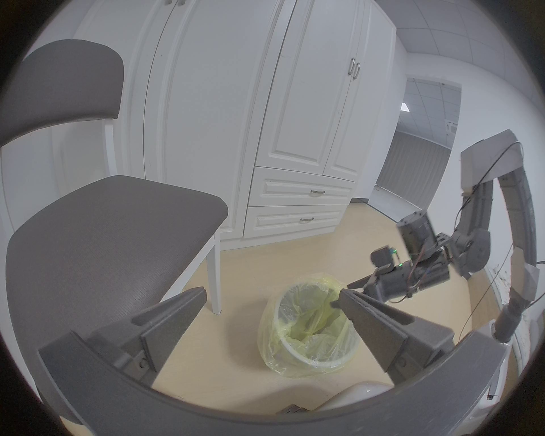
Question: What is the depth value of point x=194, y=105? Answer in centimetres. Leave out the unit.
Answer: 35.2

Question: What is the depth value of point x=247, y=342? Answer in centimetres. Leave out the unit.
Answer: 39.4

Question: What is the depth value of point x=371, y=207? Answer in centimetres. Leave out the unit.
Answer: 230.1

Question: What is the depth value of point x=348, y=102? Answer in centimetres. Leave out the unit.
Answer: 57.2

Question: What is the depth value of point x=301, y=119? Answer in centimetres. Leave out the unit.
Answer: 53.7

